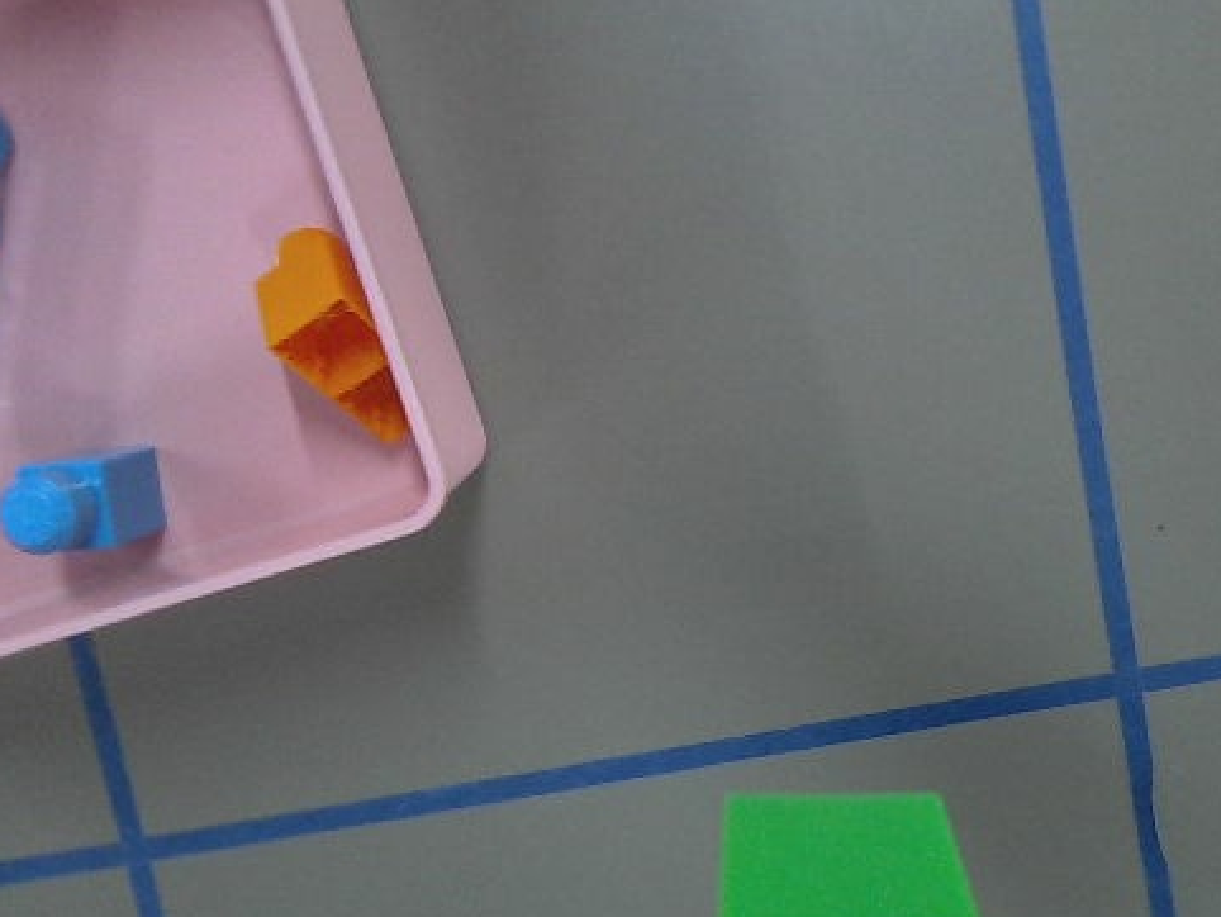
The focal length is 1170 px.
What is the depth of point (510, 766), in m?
0.45
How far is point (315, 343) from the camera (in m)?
0.40
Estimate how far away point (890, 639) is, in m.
0.45
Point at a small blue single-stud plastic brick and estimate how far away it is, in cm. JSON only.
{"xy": [100, 500], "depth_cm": 40.6}
